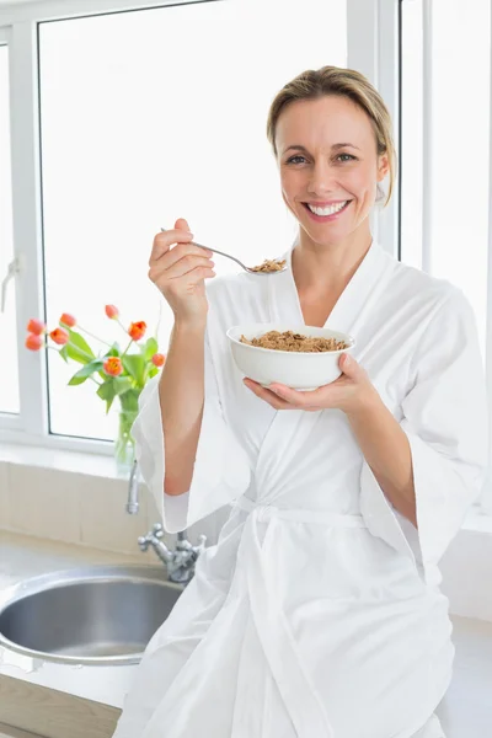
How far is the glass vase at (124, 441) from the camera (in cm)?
229.3
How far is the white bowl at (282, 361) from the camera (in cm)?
118.9
